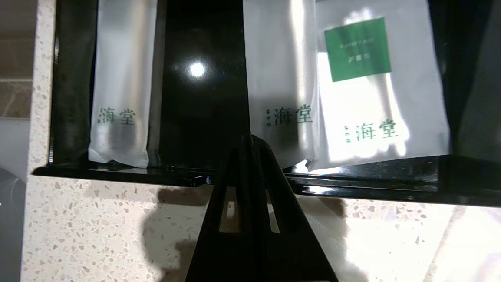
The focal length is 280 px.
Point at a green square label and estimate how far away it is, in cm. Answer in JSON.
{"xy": [355, 40], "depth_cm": 14.5}
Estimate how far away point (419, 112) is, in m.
0.14
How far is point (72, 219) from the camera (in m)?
0.20
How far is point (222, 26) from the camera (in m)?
0.17
